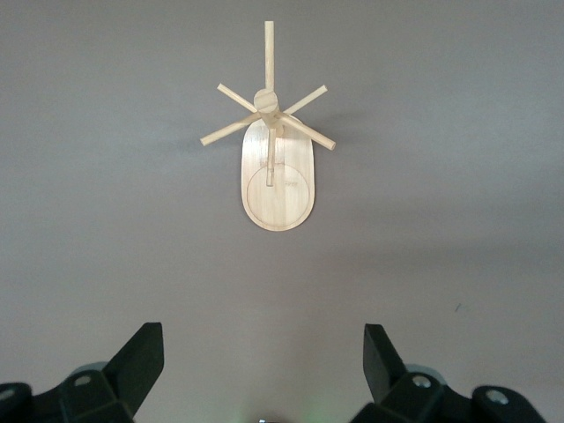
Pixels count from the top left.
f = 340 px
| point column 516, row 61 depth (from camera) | 0.616 metres |
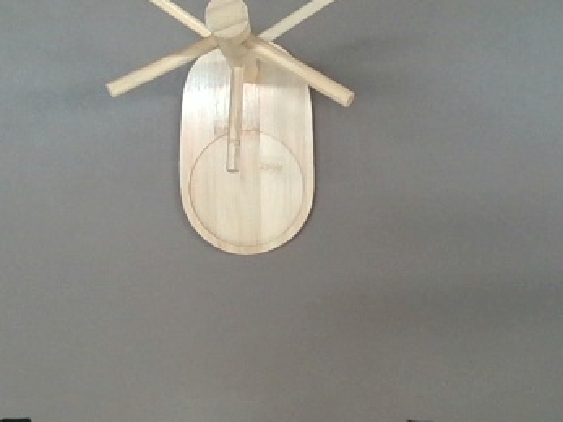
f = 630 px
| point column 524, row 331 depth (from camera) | 0.681 metres |
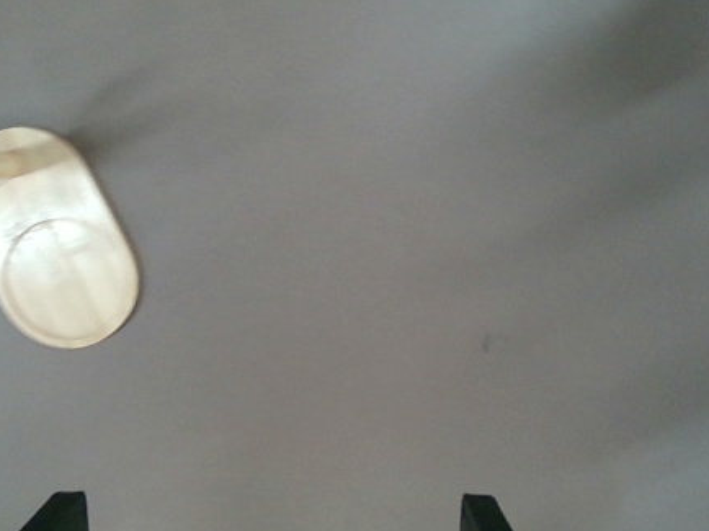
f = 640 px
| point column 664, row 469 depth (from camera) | 0.698 metres |
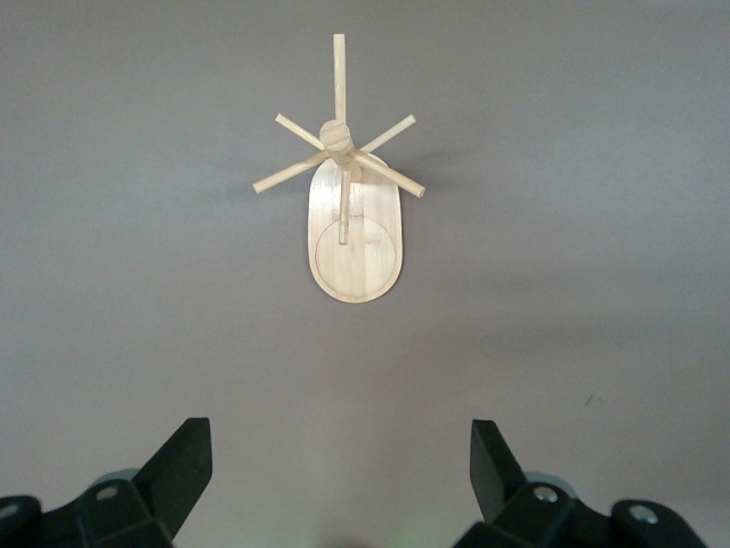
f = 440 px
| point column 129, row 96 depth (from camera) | 0.636 metres |
